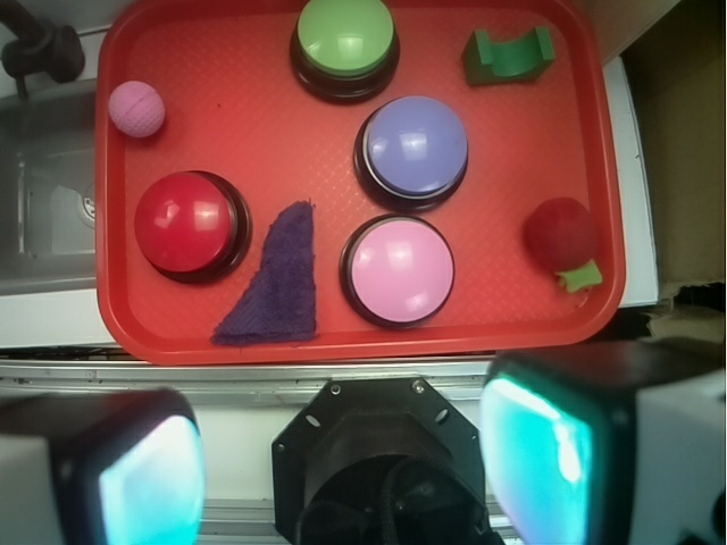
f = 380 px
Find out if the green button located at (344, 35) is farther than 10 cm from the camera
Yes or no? yes
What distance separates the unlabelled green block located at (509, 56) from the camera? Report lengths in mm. 297 mm
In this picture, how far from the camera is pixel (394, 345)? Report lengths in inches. 11.7 in
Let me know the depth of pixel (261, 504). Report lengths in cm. 31.1 cm
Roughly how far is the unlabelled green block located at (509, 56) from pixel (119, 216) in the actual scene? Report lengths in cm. 35.2 cm
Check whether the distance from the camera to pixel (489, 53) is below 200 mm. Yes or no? no
